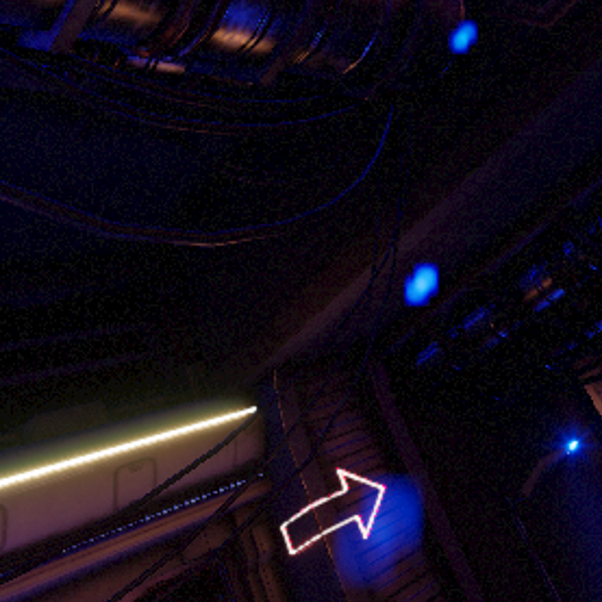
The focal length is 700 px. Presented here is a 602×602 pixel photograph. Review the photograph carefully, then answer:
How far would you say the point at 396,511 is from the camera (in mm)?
12688

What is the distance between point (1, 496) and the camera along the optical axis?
32.9ft

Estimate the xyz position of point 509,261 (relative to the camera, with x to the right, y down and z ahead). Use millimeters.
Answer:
(3697, -685, 11956)

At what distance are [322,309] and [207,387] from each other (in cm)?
323

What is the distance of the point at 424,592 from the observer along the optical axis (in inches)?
481

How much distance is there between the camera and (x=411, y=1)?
7262 mm

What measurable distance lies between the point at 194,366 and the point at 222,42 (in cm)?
757

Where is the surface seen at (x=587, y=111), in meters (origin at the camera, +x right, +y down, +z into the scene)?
(3.58, -2.32, 7.95)

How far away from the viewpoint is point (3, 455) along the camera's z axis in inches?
409

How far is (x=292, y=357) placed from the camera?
1220cm

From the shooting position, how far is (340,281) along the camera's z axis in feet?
33.2

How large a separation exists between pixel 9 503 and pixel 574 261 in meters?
8.63

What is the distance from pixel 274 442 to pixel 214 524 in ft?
4.69

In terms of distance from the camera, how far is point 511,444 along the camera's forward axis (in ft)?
50.2

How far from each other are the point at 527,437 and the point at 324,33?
11.6 m

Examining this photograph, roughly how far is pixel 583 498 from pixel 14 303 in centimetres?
1196

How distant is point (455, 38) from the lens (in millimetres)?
7884

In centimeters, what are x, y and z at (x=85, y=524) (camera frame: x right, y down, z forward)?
(-261, 272, 1076)
